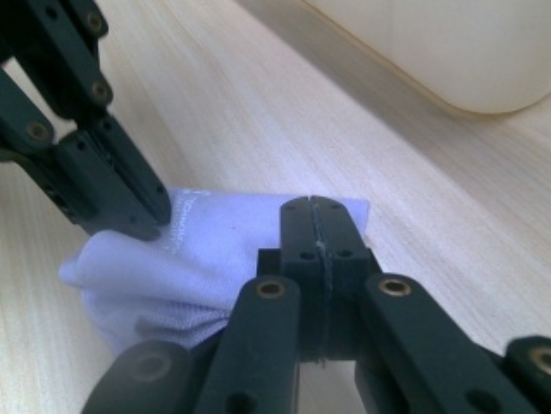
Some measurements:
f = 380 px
3D distance between the spot at (x=310, y=147) and the spot at (x=50, y=218): 12.0 cm.
the spot at (x=310, y=147) depth value: 15.6 cm.
the spot at (x=333, y=259) depth: 7.2 cm.
range to the spot at (x=50, y=218): 16.8 cm.
the spot at (x=216, y=18) depth: 21.8 cm.
camera-nearest of the spot at (x=217, y=131) and the spot at (x=207, y=42): The spot at (x=217, y=131).
depth at the spot at (x=193, y=83): 19.1 cm.
